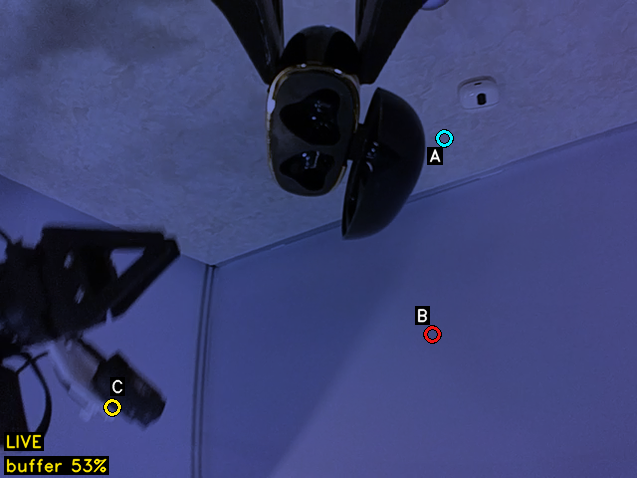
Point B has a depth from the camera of 53.6 cm.
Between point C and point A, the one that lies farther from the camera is point A.
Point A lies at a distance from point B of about 31.5 cm.
